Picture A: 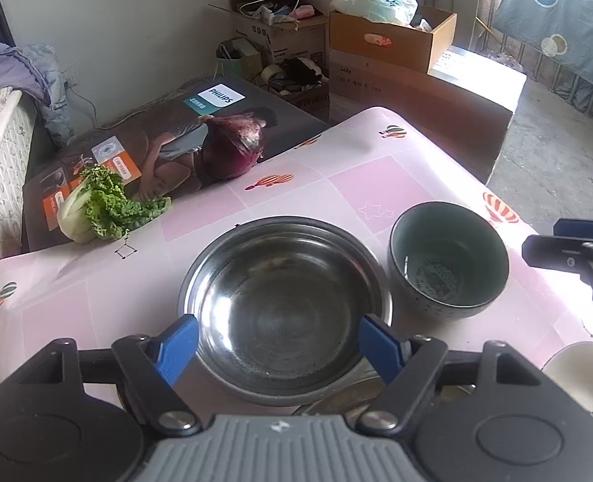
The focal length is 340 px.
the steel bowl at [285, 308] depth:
305 millimeters
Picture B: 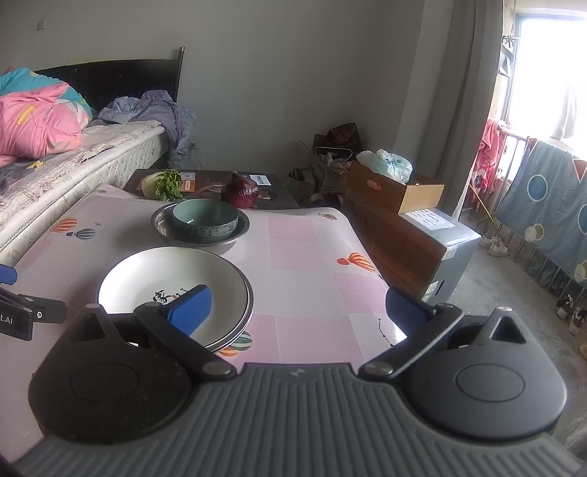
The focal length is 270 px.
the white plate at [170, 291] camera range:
325 millimeters
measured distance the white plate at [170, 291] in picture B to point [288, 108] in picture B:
1766 millimeters
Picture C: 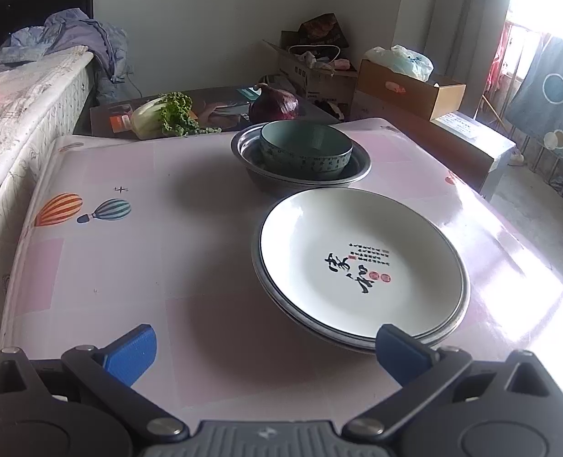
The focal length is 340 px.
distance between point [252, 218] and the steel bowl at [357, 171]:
134 millimeters
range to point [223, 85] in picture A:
707 millimeters
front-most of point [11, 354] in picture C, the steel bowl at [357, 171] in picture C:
Point [11, 354] in picture C
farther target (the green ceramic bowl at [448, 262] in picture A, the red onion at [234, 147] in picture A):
The red onion
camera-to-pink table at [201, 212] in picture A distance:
398 millimeters
